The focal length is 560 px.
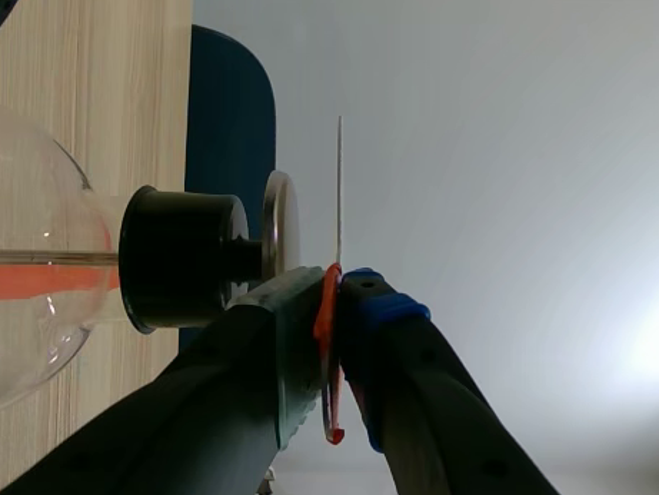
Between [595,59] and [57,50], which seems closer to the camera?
[57,50]

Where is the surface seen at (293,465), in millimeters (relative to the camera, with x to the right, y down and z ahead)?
(-154, 954, 2428)

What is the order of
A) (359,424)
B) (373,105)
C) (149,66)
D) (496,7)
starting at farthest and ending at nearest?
(359,424) > (373,105) > (496,7) > (149,66)

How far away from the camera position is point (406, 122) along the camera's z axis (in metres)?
1.076

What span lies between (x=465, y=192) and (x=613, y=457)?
1685 millimetres

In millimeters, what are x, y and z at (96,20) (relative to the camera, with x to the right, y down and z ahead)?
(-149, -145, 380)

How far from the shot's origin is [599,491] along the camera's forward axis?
235.1 centimetres

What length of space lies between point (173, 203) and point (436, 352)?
0.279 feet

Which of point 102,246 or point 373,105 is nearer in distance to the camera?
point 102,246

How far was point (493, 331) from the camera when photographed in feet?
5.123

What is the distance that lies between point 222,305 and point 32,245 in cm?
4.6

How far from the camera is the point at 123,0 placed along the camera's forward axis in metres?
0.421

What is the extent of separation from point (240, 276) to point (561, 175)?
3.683 ft

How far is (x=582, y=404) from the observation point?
1870 millimetres

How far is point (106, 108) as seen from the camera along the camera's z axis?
397 mm

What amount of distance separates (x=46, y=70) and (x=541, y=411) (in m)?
1.972

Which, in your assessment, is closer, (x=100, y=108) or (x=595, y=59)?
(x=100, y=108)

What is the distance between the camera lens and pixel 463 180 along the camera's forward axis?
1.164 metres

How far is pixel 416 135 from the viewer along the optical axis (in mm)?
1093

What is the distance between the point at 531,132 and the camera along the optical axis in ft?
3.495

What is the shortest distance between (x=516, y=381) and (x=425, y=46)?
1.216m

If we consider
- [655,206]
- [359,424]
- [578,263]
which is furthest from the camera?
[359,424]

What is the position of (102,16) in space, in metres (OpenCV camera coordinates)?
(-0.148, -0.151, 0.387)
